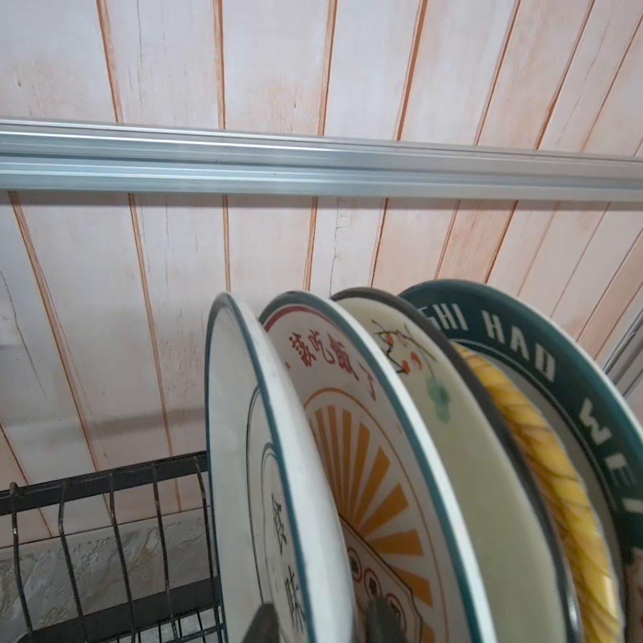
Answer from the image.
Determine whether the gripper is lined up with the green-ringed white plate at pixel (253, 450) to a tolerance of 2.2cm.
no
How far should I advance the hand so its fingertips are level with the green-ringed white plate at pixel (253, 450), in cm? Round it.
9
